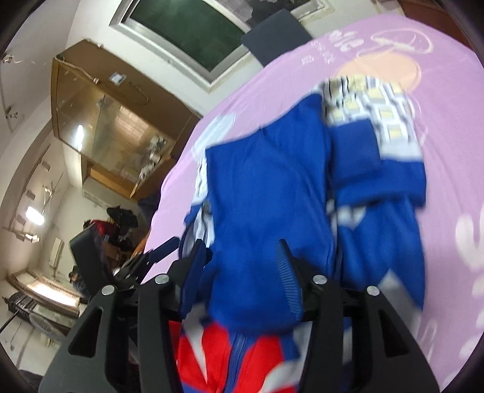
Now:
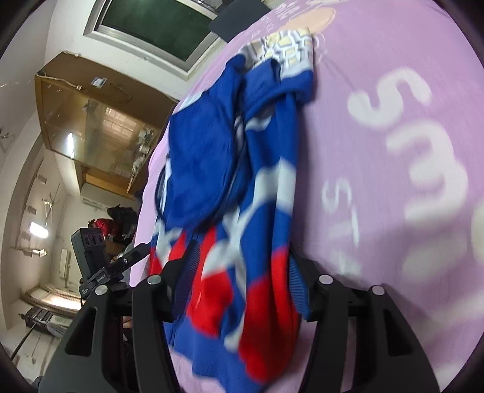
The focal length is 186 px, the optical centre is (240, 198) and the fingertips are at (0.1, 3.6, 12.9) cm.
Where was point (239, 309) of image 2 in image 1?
out of view
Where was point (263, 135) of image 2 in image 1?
[360, 238]
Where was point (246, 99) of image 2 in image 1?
[337, 172]
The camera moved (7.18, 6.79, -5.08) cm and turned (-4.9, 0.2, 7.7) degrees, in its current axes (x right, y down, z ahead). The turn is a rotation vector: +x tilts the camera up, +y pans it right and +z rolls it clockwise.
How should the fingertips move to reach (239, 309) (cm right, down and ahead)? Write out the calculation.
Same point in image 1: out of view, so can't triangulate
Depth by eye ≈ 11.7 cm
Right of the camera ≈ -0.1 cm
Down from the camera ≈ 8.0 cm
Offset = (right, down, depth) - fingertips = (-0.1, 8.0, 11.7) - (0.1, 3.6, 12.9) = (-0.2, 4.4, -1.2) cm
Between the fingers? no
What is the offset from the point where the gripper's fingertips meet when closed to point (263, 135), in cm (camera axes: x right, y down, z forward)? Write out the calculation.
Same point in image 1: (360, 238)
Lens distortion: too large to triangulate
Depth by eye ≈ 16.7 cm
Right of the camera ≈ 2.2 cm
Down from the camera ≈ -5.9 cm
Offset = (right, down, depth) - fingertips = (2.2, -5.9, 16.7) - (0.1, 3.6, 12.9) = (2.1, -9.5, 3.8) cm
Between the fingers? no
